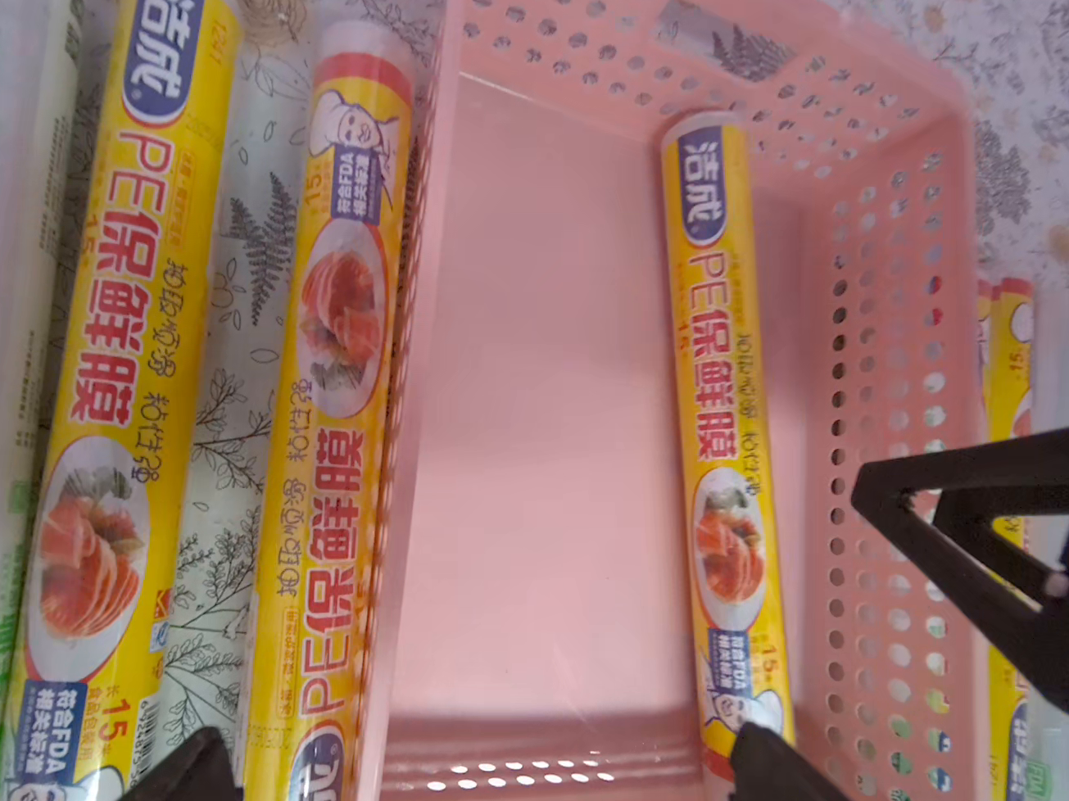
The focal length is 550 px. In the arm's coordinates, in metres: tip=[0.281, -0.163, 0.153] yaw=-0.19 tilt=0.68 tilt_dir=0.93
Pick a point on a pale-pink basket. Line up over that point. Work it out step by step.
Pale-pink basket: pixel (529, 762)
Spot straight below the gripper: (377, 610)
Error right in the picture ≈ 0.066 m
Error up in the picture ≈ -0.064 m
Picture right, in the arm's axes = (cos(yaw), sin(yaw)) = (cos(-0.19), sin(-0.19)) = (0.982, -0.189)
Picture up, in the arm's axes = (-sin(yaw), cos(yaw)) = (0.189, 0.982)
Move = error right × picture right + error up × picture up = 0.066 × (0.982, -0.189) + (-0.064) × (0.189, 0.982) = (0.053, -0.075) m
New position = tip + move = (0.281, -0.163) + (0.053, -0.075) = (0.334, -0.238) m
Length of the move = √(0.053² + (-0.075)²) = 0.092 m
Lined up before the move (within 0.02 m)? 0.092 ≥ 0.02, so no
